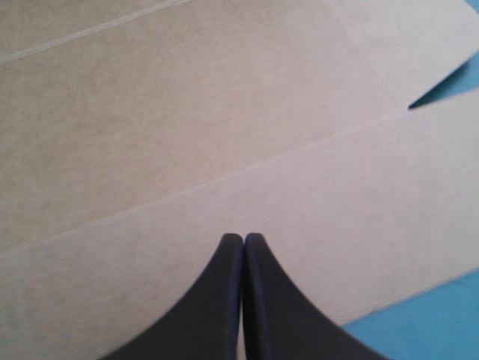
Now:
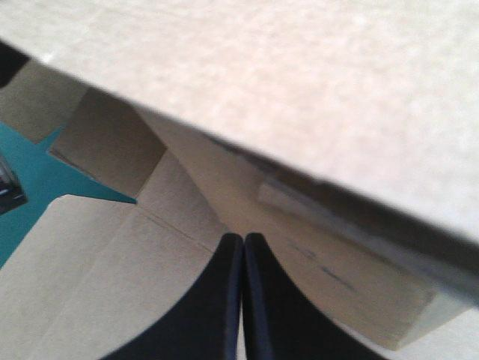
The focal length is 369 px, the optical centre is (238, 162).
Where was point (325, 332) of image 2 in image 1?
on the gripper
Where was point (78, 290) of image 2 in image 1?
[28, 105]
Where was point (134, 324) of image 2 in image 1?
[109, 114]
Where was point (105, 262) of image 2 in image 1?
[60, 76]
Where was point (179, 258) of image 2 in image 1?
[150, 55]
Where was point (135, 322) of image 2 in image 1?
[110, 113]
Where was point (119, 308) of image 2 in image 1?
[87, 107]
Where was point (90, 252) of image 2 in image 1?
[37, 72]
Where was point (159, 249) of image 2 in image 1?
[125, 53]
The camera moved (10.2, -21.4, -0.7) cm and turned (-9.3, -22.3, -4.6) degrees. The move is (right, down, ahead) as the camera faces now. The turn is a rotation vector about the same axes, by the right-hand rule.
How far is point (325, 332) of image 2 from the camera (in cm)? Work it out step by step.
Same point in image 1: it moves with the camera, so can't triangulate
Depth ≈ 6.8 cm
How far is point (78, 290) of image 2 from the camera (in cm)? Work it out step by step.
Same point in image 1: (28, 105)
Lens distortion: small
With the camera's turn undone = (28, 105) rotated by (9.3, 22.3, 4.6) degrees = (193, 42)
Parallax in y = 42 - 290 = -248 px
Pixels from centre = 42 - 162 = -120 px
Depth = (focal length * move down - pixels from centre * move ahead) / parallax = (369 * (-21.4) - (-120) * (-0.7)) / (-248) = (-7896.6 - 84) / (-248) = -7980.6 / (-248) = 32.2 cm
